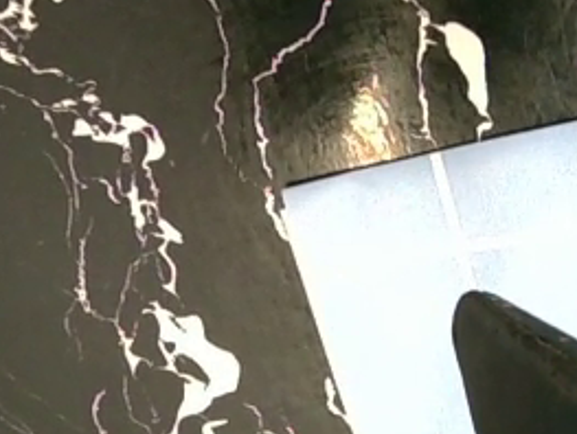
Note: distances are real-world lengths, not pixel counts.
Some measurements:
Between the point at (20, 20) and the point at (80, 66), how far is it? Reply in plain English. Around 2.4 cm, point to point.
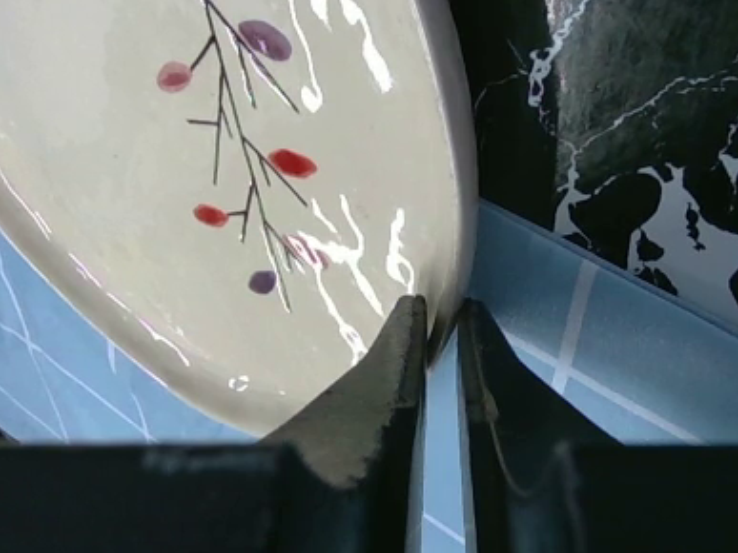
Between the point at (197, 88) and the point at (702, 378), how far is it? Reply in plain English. Around 12.0 cm, point to point.
